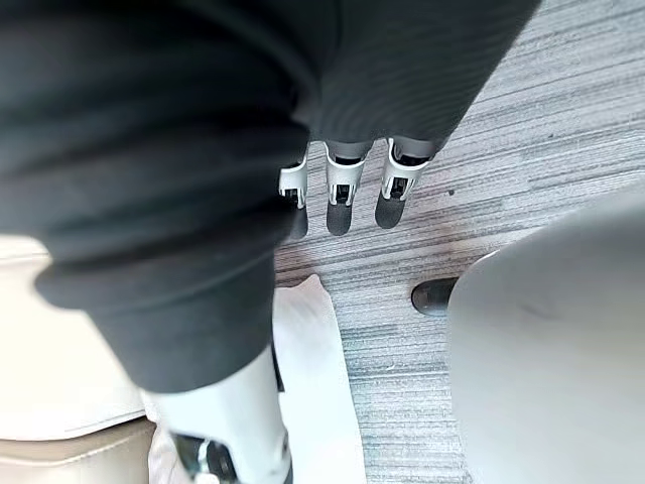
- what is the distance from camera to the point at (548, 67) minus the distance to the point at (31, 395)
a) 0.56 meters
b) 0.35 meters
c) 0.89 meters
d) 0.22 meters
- d
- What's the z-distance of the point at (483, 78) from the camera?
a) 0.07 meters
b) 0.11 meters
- a
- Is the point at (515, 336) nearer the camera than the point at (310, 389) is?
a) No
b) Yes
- b
